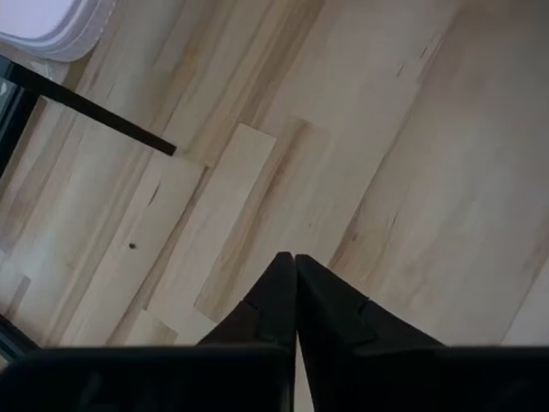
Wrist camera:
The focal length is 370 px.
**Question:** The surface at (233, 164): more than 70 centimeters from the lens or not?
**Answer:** no

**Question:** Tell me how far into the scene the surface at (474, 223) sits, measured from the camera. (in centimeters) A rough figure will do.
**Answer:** The camera is 29 centimeters from the surface at (474, 223).

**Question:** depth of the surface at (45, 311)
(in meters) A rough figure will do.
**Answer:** 0.39 meters or so.

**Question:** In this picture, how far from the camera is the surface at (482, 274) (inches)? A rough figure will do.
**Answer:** It's roughly 11 inches from the lens.

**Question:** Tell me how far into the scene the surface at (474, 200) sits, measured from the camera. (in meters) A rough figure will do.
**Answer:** The camera is 0.30 meters from the surface at (474, 200).

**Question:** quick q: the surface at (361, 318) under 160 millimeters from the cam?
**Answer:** yes

